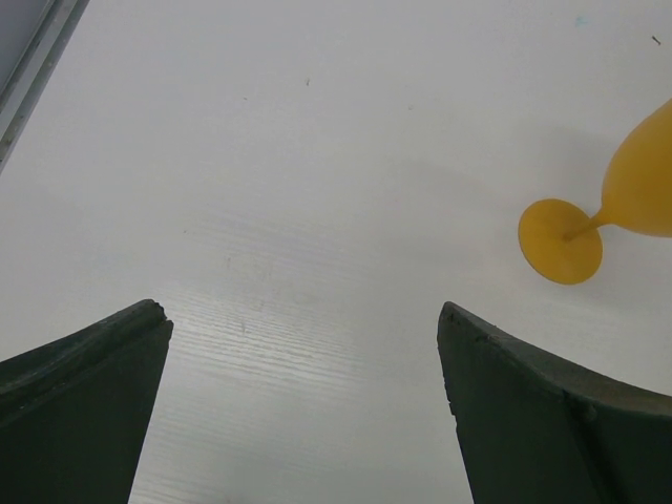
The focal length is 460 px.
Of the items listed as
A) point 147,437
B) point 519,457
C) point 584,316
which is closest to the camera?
point 519,457

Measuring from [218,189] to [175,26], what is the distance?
0.514 feet

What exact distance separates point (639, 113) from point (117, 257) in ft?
1.593

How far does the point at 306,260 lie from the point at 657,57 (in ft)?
1.407

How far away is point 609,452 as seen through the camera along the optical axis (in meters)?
0.061

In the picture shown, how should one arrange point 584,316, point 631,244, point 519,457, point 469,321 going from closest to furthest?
point 519,457 → point 469,321 → point 584,316 → point 631,244

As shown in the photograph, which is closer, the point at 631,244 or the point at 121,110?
the point at 121,110

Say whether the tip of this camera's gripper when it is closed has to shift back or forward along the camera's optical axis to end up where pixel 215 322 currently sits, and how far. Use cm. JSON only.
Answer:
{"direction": "forward", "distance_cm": 16.3}

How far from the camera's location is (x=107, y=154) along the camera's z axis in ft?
1.099

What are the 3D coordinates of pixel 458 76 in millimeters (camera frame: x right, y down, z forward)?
(111, -160, 421)

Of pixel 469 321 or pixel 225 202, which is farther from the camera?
pixel 225 202

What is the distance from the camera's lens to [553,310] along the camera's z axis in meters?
0.365

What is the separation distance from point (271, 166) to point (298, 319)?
12.3cm

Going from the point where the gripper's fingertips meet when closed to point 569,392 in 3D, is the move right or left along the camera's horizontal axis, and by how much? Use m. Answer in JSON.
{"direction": "right", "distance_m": 0.050}

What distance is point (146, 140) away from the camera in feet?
1.130

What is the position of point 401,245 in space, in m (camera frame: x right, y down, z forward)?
(0.050, -0.005, 0.357)

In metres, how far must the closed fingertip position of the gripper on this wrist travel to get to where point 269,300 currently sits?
0.180

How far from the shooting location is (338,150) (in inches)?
14.69

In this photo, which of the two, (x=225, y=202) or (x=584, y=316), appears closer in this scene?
(x=225, y=202)

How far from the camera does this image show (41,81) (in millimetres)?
354

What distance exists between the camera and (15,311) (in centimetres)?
28.9

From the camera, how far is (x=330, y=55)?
40.2 cm

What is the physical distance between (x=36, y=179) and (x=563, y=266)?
0.412m

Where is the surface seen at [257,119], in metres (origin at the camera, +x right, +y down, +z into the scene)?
(-0.064, -0.108, 0.368)

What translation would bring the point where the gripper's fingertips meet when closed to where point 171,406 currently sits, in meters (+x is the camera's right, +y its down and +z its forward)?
(-0.096, 0.083, 0.141)

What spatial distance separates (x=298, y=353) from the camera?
0.317 meters

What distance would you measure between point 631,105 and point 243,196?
38.3 centimetres
